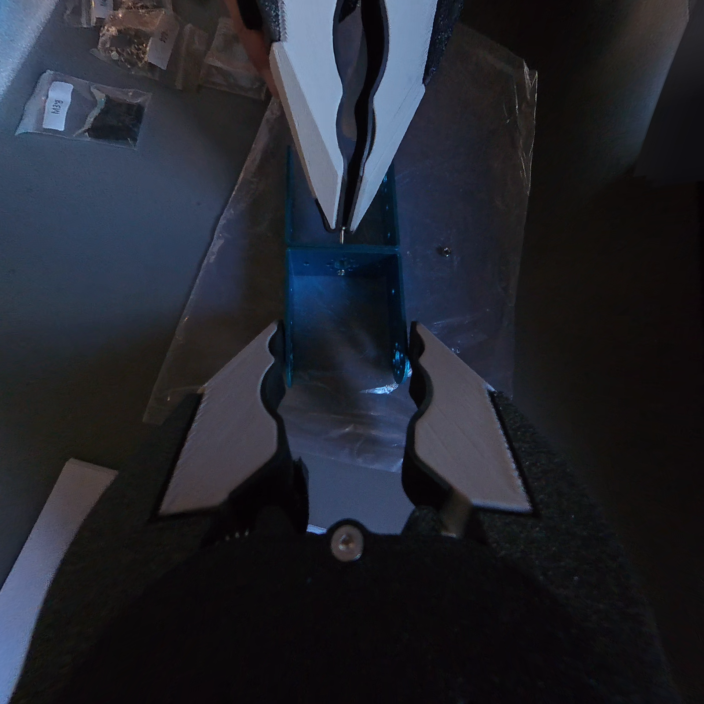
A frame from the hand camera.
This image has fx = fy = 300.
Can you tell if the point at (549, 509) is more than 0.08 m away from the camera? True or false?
false
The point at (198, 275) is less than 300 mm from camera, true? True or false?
true
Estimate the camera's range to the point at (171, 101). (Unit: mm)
~175 mm
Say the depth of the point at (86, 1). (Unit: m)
~0.180 m
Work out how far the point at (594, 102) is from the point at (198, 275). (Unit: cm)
~31.3 cm
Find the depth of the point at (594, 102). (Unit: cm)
~22.5 cm
